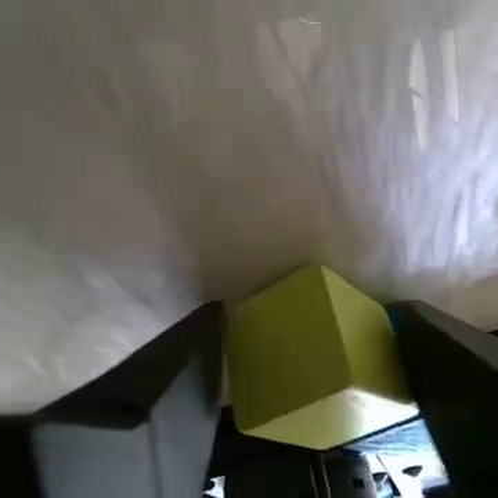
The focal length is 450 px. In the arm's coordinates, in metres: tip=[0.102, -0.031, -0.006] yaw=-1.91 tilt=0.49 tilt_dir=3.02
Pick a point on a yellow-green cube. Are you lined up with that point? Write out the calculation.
Yellow-green cube: at (306, 354)
Spot straight below the gripper: (307, 327)
Gap right in the picture: about -0.003 m
Gap up in the picture: about 0.013 m, ignoring height (the point only appears below the landing spot because of the viewpoint)
Picture right, in the arm's axes = (cos(yaw), sin(yaw)) = (cos(-1.91), sin(-1.91)) = (-0.333, -0.943)
Picture up, in the arm's axes = (-sin(yaw), cos(yaw)) = (0.943, -0.333)
Move = gap right * picture right + gap up * picture up = -0.003 * (-0.333, -0.943) + 0.013 * (0.943, -0.333) = (0.013, -0.002) m
New position = tip + move = (0.102, -0.031) + (0.013, -0.002) = (0.115, -0.033) m
Distance to move = sqrt(0.013^2 + (-0.002)^2) = 0.013 m
Lined up (within 0.02 m)? 0.013 < 0.02, so yes
